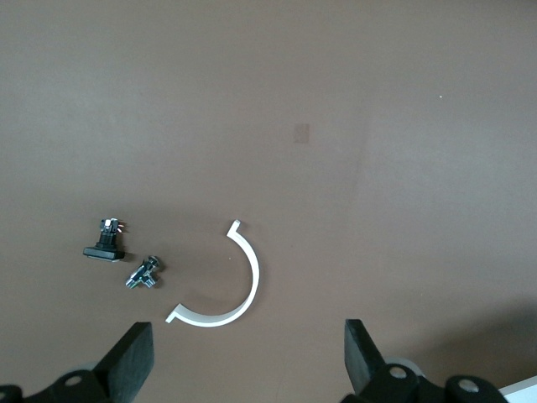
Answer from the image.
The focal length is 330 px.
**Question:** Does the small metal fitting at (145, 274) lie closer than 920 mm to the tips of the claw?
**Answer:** Yes.

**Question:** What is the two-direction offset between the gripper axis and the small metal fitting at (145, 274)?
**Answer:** 186 mm to the left, then 75 mm down.

